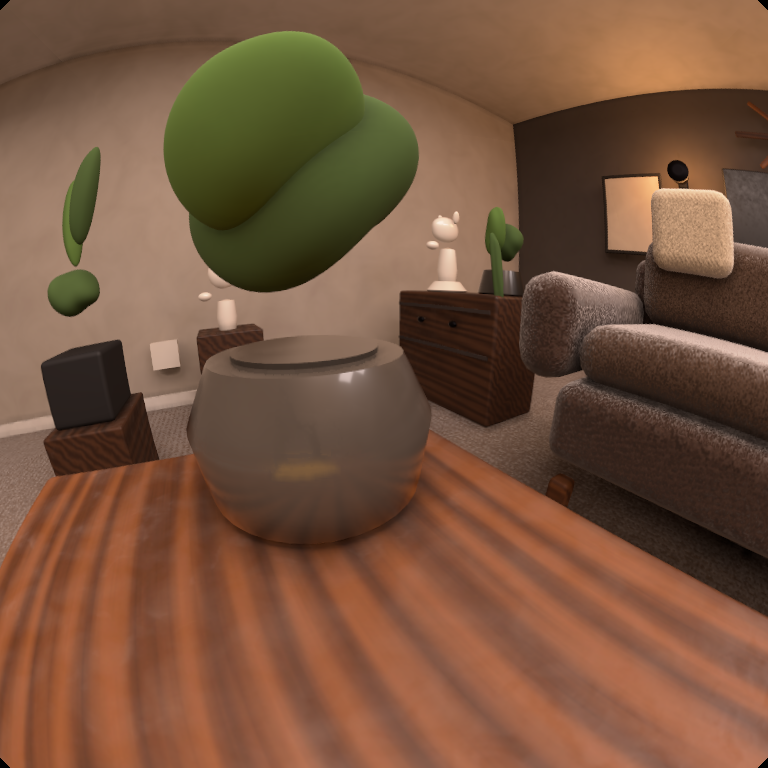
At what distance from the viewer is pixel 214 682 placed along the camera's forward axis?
11.9 centimetres

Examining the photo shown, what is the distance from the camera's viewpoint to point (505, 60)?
1.690 meters

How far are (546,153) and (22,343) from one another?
205.67 inches

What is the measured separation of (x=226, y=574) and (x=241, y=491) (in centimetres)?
7.6

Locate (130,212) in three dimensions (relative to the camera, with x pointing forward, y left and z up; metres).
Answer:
(1.504, 1.730, 1.171)

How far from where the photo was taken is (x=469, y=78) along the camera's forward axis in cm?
208.7

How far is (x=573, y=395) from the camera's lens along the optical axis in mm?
809

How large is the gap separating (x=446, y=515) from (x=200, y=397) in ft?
0.838

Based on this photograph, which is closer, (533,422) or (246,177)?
(246,177)

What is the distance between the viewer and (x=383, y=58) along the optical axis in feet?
6.085

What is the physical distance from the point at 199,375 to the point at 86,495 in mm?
2069

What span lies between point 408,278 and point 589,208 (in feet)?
6.850

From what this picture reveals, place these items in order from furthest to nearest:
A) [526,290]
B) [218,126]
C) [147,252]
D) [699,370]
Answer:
[147,252] > [526,290] > [699,370] > [218,126]

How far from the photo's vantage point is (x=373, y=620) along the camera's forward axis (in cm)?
18.4

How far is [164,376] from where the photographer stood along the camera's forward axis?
1945 millimetres

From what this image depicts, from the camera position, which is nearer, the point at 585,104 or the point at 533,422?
the point at 533,422

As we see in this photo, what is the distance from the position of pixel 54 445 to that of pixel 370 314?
7.795ft

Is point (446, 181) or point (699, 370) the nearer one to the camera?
point (699, 370)

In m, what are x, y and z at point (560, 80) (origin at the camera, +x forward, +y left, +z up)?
(1.772, -1.692, 2.910)

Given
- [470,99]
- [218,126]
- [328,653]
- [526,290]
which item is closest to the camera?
[218,126]

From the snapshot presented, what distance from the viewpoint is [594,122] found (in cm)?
205.7

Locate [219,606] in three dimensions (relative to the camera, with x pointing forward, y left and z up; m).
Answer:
(0.180, 0.123, -0.166)

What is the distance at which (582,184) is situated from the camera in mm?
2471
